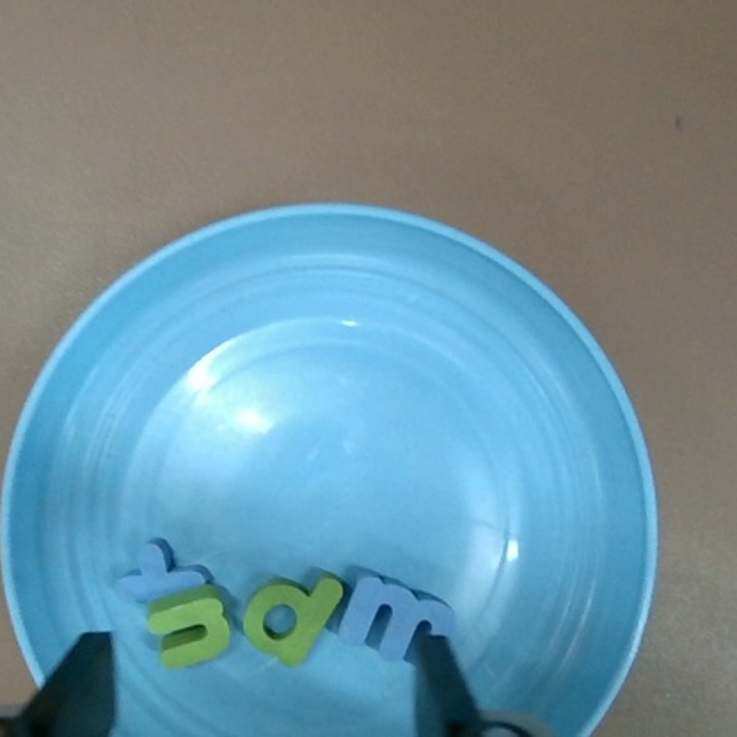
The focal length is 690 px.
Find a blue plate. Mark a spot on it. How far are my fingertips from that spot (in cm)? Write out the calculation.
Where the fingertips would meet: pixel (262, 687), depth ≈ 16.4 cm
Blue plate: pixel (341, 391), depth ≈ 23.1 cm
Forward = object depth - fingertip depth = 23.1 - 16.4 = 6.7 cm
Right of the fingertips ≈ 2.2 cm
Down from the fingertips ≈ -7.4 cm
Distance = sqrt(forward^2 + right^2 + down^2) = sqrt(6.7^2 + 2.2^2 + (-7.4)^2) = 10.2 cm
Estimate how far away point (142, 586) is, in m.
0.225
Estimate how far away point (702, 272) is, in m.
0.238
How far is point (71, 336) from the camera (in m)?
0.208
